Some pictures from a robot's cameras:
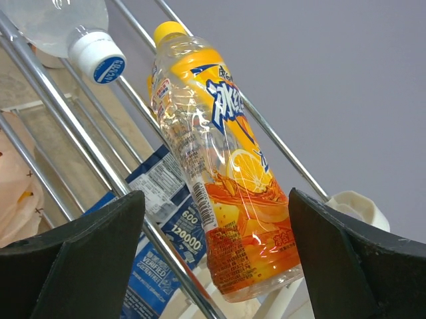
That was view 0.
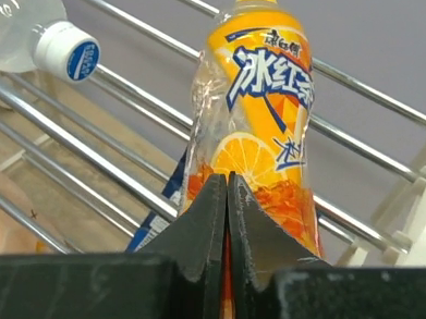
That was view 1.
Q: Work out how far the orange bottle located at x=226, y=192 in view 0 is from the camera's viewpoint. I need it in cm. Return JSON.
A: {"value_cm": 15.2}
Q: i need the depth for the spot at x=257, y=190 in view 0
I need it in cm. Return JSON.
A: {"value_cm": 15.3}
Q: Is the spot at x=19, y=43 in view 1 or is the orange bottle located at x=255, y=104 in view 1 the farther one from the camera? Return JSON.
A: {"value": "spot at x=19, y=43 in view 1"}
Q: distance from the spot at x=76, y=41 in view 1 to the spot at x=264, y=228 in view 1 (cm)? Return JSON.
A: {"value_cm": 18.3}
